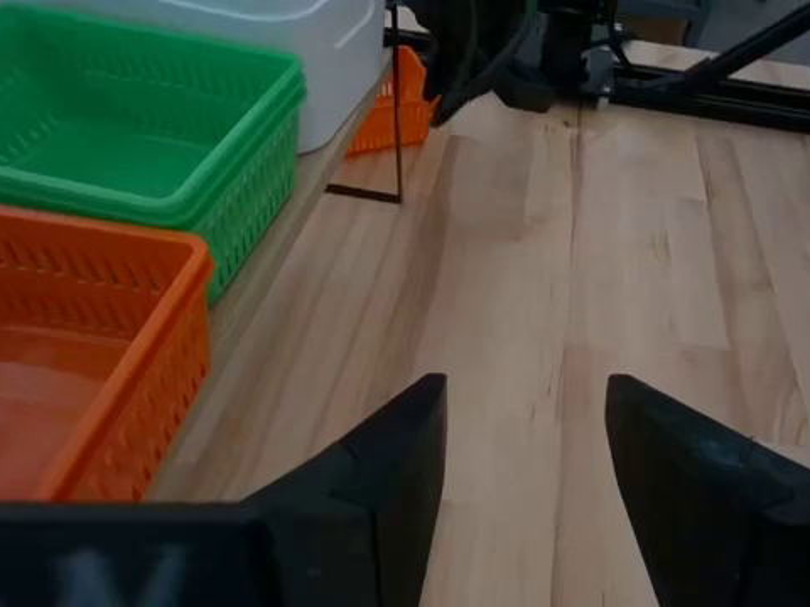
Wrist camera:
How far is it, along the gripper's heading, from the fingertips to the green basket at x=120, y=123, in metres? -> The fingertips would draw level with the green basket at x=120, y=123 after a forward move of 0.220 m.
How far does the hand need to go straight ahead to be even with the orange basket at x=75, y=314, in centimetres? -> For the fingertips to be even with the orange basket at x=75, y=314, the arm must advance 10.8 cm.
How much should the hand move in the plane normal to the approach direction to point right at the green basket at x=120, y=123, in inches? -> In the end effector's frame, pointing the fingers straight at the green basket at x=120, y=123 calls for a shift of 8.4 in to the left and 1.9 in up.
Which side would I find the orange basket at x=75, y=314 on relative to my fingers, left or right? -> In the photo, the orange basket at x=75, y=314 is found to the left of the gripper.
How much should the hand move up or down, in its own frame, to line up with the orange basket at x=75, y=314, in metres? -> In the tool frame, the vertical correction needed to align with the orange basket at x=75, y=314 is 0.021 m down.
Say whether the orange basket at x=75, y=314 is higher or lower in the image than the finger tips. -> In the image, the orange basket at x=75, y=314 appears higher than the finger tips.
